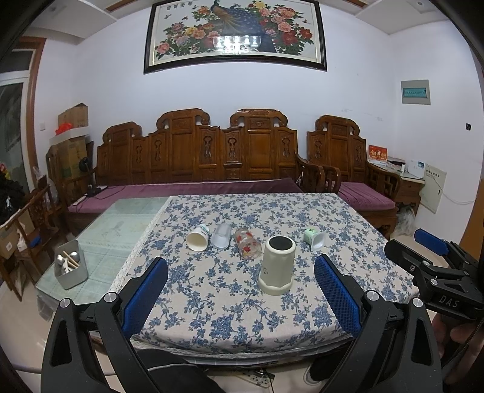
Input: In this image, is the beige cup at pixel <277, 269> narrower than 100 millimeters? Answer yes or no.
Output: yes
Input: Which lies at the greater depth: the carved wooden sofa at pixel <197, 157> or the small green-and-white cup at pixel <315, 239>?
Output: carved wooden sofa
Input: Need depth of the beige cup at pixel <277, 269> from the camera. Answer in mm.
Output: 393
